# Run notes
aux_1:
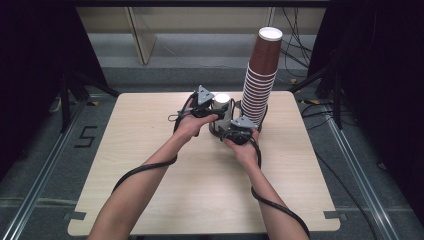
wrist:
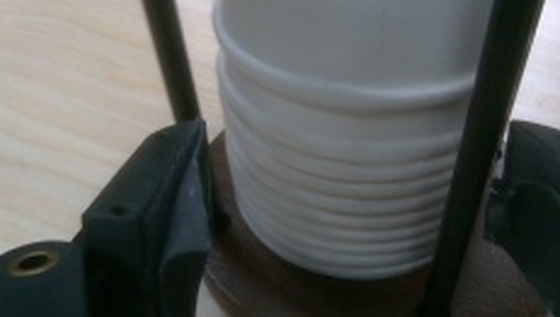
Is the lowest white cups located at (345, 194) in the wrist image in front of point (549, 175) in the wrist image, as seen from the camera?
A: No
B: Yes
A
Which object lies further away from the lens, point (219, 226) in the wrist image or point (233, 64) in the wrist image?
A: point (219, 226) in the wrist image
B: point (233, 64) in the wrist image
A
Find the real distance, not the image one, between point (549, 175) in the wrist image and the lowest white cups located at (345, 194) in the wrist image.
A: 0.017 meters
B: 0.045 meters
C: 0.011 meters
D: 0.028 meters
B
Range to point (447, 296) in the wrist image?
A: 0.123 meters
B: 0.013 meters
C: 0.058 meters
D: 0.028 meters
A
